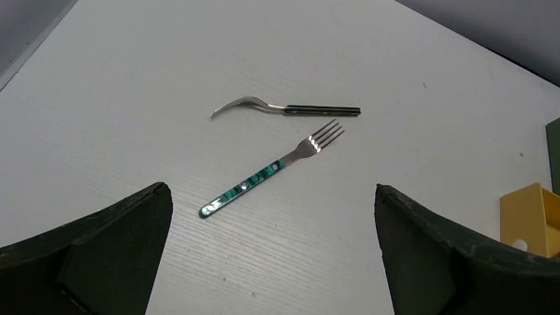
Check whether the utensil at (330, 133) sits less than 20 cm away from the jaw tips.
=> no
